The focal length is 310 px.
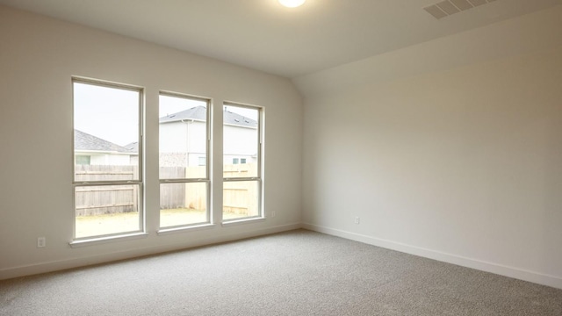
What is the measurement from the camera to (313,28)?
3688 millimetres

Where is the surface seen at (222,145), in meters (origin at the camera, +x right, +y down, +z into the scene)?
(-0.94, -0.21, 5.06)

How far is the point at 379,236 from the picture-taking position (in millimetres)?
4918

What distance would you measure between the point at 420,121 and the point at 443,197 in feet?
3.61

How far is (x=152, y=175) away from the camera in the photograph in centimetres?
432

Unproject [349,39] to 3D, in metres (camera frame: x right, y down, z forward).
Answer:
(0.87, -1.50, 3.96)

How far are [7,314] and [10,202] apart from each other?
1.30 m

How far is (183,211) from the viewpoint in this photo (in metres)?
4.73

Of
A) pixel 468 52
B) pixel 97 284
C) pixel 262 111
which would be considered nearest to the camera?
pixel 97 284

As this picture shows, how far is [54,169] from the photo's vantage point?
142 inches

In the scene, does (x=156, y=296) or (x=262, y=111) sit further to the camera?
(x=262, y=111)

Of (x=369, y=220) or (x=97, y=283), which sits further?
(x=369, y=220)

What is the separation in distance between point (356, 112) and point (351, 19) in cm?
208

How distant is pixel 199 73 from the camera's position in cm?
474

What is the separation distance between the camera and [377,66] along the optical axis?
4.67 meters

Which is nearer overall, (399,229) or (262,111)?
(399,229)

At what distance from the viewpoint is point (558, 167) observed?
3.37 m

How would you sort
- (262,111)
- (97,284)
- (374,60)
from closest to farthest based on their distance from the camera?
(97,284) < (374,60) < (262,111)

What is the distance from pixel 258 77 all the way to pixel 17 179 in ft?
11.8

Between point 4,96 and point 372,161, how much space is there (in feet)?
15.7

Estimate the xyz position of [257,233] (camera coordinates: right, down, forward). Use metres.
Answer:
(-0.40, 1.30, 5.45)

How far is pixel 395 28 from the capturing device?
362 cm

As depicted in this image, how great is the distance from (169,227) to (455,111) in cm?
424
